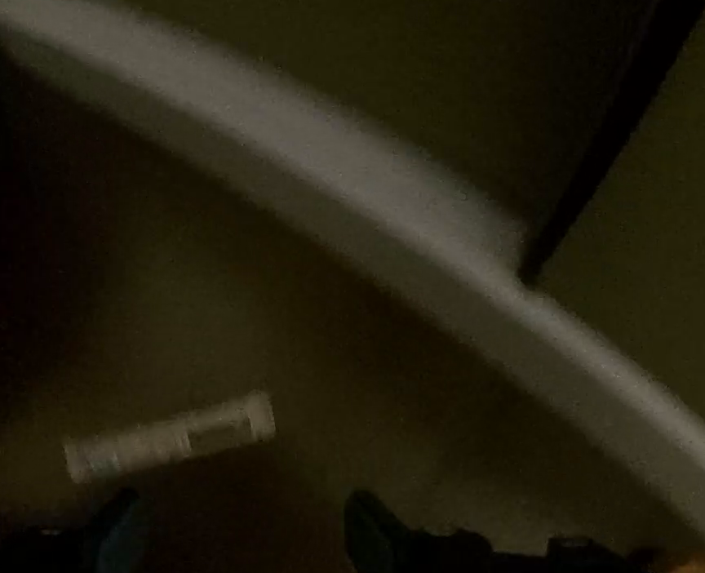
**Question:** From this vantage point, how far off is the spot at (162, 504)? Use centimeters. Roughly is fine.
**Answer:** 42 centimeters.

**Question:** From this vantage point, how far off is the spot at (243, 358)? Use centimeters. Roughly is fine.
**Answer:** 46 centimeters.

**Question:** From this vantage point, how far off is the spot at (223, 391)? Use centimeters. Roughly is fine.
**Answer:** 45 centimeters.

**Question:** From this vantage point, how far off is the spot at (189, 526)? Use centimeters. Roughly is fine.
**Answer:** 41 centimeters.

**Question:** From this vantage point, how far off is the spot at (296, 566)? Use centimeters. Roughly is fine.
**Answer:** 40 centimeters.

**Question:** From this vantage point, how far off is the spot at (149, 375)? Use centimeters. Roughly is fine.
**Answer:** 45 centimeters.

